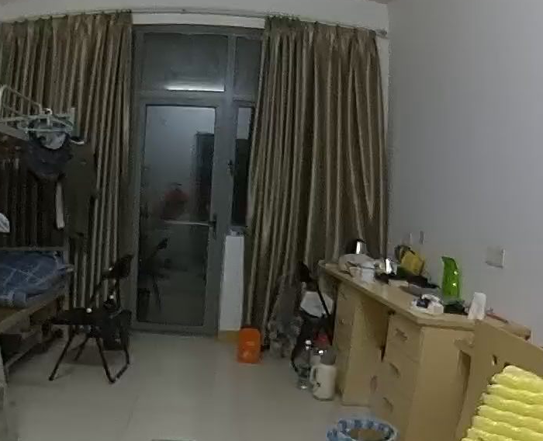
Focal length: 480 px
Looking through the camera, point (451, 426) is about 1.45 m away.
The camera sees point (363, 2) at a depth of 4.00 m.
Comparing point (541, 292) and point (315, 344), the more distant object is point (315, 344).
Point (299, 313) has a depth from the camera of 3.26 m.
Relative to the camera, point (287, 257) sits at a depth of 3.81 m.
